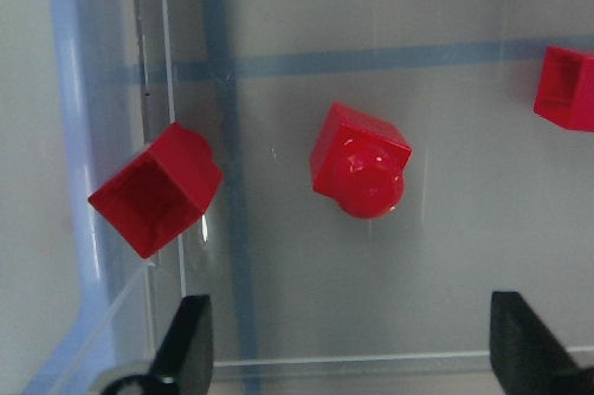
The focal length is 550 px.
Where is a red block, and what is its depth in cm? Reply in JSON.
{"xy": [162, 192], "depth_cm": 20.4}
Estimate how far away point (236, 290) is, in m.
0.27
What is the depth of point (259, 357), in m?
0.28
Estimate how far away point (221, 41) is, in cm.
24.3
